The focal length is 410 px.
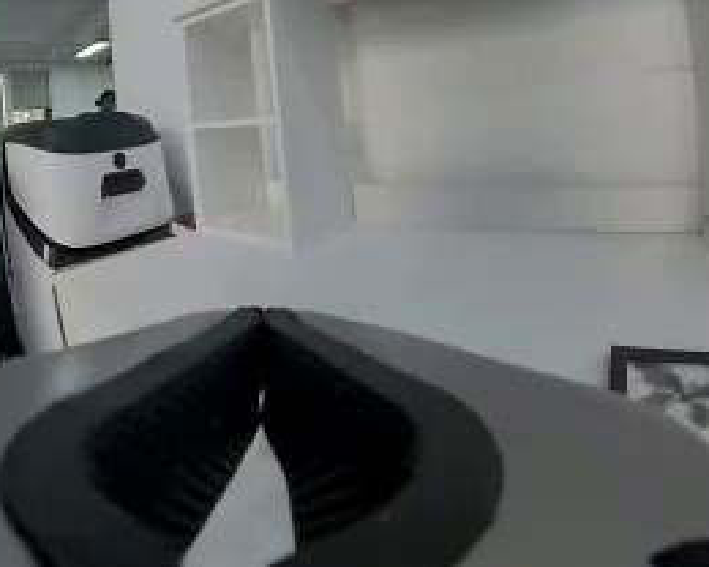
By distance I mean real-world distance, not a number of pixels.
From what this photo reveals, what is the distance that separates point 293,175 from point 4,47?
6150mm

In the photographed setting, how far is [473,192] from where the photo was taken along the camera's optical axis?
31.72 inches

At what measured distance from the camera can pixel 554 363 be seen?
0.424 metres

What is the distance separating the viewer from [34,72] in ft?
15.393

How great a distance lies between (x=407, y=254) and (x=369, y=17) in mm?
529

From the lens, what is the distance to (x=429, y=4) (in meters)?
0.711

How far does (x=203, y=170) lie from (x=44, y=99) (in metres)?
6.663

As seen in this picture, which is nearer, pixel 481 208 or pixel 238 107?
pixel 481 208

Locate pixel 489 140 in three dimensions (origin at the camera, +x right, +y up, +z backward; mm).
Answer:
(276, 265, -785)

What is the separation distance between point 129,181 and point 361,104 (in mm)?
794

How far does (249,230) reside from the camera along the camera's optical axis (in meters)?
0.862

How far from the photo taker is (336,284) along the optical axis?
64.5 cm

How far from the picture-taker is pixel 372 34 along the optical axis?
798 millimetres

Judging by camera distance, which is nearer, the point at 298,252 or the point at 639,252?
the point at 639,252

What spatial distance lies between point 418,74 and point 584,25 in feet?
1.120

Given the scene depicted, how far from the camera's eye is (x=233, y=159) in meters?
0.942

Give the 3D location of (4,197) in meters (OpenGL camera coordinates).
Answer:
(-1.112, 0.185, -1.029)

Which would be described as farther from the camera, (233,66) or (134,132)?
(134,132)

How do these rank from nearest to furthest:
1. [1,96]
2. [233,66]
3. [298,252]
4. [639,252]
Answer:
1. [639,252]
2. [298,252]
3. [233,66]
4. [1,96]

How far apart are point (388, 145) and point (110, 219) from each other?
2.846 feet

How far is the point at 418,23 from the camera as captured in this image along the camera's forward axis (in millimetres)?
740

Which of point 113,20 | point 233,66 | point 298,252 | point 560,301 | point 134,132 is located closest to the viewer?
point 560,301

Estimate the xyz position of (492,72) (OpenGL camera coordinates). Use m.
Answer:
(0.283, 0.383, -0.720)
